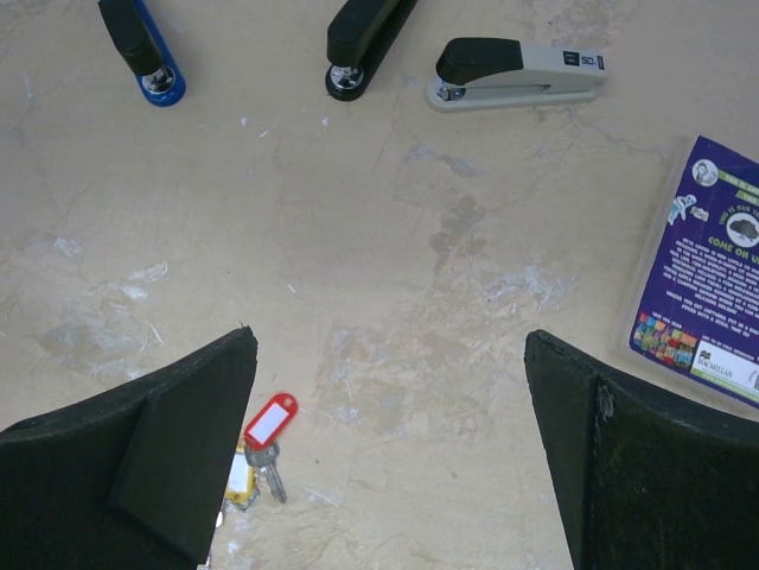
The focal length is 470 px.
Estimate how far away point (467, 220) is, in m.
0.399
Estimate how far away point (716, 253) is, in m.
0.378
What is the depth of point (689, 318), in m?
0.367
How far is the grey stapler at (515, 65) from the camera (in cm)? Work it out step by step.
Real size ≈ 5.6 cm
Edge pixels: (515, 40), (515, 106)
Size in pixels = 106 − 40 = 66 px
Distance = focal length × real size / size in pixels = 470 × 5.6 / 66 = 39.9 cm
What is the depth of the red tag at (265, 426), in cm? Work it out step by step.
Real size ≈ 4.9 cm
Edge pixels: (248, 446), (293, 397)
Size in pixels = √((293 − 248)² + (446 − 397)²) = 67 px
Distance = focal length × real size / size in pixels = 470 × 4.9 / 67 = 34.4 cm
